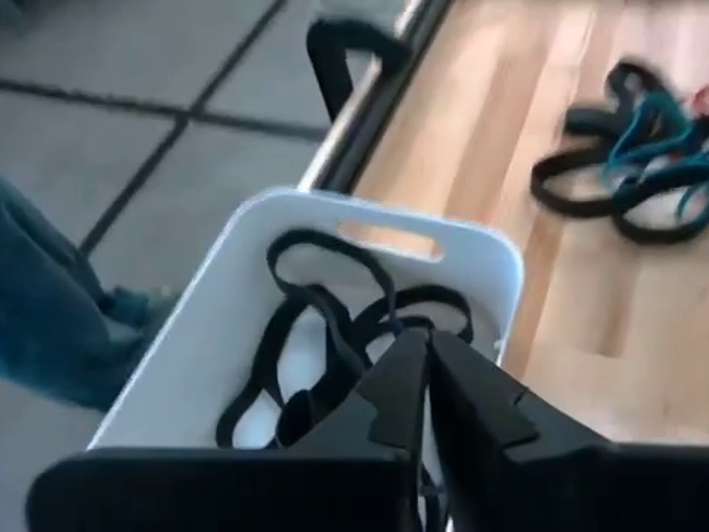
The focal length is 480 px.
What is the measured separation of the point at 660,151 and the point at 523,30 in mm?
166

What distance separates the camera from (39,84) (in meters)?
2.348

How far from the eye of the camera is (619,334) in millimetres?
237

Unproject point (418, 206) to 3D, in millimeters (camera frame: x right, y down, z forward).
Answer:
(43, -39, 313)

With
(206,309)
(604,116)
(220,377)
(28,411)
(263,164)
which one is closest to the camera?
(206,309)

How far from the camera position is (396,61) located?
369 millimetres

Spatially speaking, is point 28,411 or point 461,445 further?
point 28,411

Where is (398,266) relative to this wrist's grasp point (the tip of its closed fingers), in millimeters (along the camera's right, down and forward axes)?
(5, -20, 137)

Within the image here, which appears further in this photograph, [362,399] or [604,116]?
[604,116]

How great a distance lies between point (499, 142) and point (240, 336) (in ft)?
0.698

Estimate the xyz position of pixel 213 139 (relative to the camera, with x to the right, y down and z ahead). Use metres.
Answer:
(-0.519, -0.467, 1.810)

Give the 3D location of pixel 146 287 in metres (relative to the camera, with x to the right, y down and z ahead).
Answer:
(-0.638, 0.067, 1.516)

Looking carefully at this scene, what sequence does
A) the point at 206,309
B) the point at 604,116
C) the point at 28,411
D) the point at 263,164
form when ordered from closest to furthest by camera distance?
the point at 206,309
the point at 604,116
the point at 28,411
the point at 263,164

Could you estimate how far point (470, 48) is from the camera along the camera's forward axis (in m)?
0.384

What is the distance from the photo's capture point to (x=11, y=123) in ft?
7.290

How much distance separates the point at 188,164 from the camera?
1768mm

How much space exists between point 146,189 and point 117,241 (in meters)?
0.221

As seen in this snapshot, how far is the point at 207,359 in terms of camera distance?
0.775 ft

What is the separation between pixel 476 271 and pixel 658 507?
18.6 centimetres

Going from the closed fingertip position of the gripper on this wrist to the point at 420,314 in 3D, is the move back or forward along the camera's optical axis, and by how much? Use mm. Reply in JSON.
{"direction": "forward", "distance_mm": 136}

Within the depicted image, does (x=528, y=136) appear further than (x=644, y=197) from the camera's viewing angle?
Yes

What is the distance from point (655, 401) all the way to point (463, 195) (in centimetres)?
16.1

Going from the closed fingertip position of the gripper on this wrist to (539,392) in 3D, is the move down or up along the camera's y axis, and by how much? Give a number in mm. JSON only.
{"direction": "down", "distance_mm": 43}

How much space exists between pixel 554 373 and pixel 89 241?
5.829 feet

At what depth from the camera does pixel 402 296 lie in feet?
0.800

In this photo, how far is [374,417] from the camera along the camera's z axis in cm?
6.5

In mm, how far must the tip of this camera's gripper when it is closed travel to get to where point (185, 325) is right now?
144
